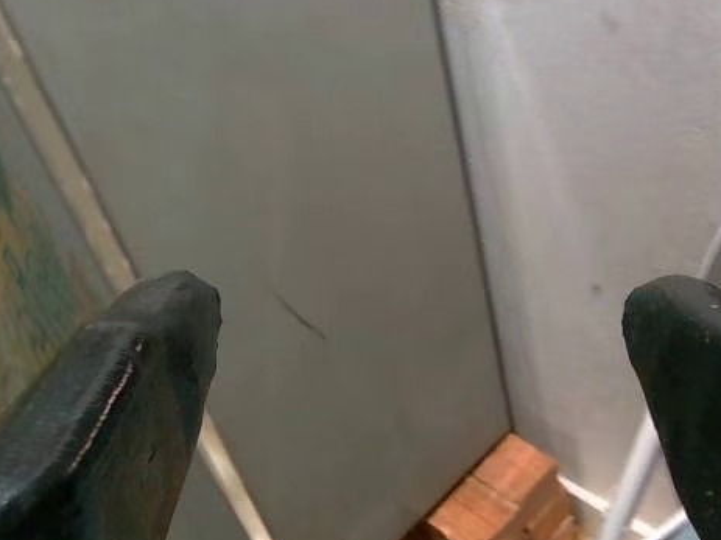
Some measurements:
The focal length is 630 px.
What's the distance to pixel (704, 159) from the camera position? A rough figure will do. The depth is 53 cm.
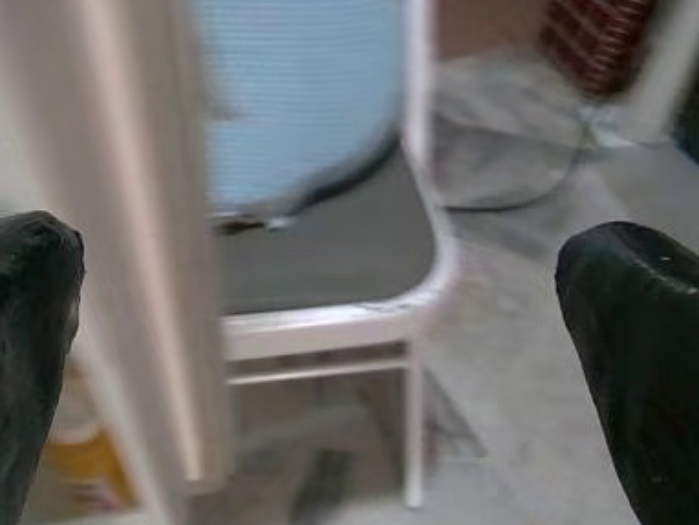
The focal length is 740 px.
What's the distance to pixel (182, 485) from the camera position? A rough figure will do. The depth is 51 cm.
